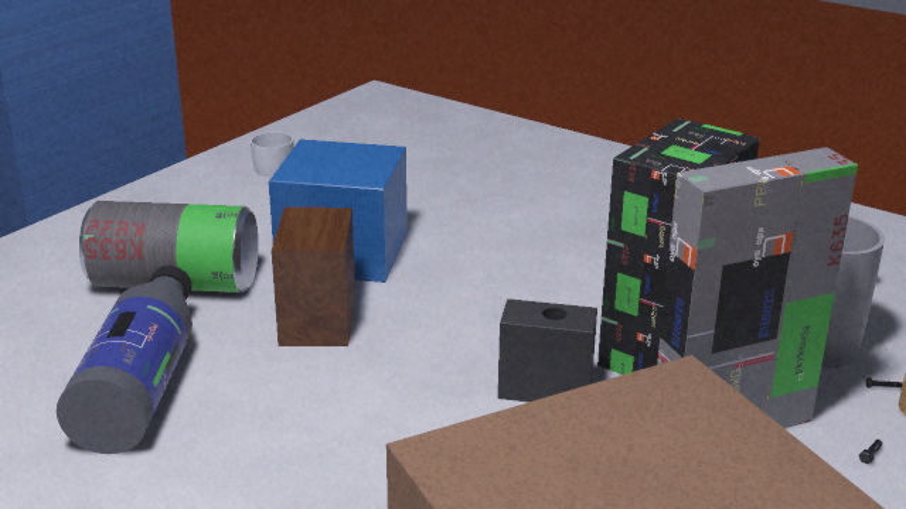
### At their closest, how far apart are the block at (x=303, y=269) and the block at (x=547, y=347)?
5 inches

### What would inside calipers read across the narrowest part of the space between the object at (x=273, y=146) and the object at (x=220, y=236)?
7 inches

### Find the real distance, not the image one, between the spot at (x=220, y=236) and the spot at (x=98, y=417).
8 inches

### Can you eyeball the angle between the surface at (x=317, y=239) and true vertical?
90 degrees

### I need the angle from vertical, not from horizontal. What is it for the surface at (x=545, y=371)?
0 degrees

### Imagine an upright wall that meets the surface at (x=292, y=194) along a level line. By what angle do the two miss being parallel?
0 degrees

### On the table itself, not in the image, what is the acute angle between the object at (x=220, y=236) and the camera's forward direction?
86 degrees

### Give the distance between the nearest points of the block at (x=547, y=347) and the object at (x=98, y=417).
8 inches

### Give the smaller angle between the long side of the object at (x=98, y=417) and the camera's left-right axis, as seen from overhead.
88 degrees

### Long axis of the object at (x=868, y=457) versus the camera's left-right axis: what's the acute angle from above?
49 degrees

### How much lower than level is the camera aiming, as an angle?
28 degrees

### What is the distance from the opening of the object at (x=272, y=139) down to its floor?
1 inch

